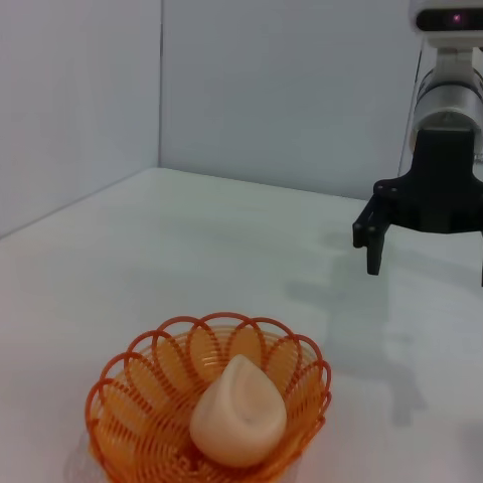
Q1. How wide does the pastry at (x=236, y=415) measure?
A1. Just about 5.0 cm.

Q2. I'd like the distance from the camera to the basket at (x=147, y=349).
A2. 41.8 cm, roughly.

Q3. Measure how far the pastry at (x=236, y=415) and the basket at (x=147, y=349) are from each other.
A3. Straight line: 9.9 cm.

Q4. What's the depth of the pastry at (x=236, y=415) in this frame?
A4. 34.7 cm.

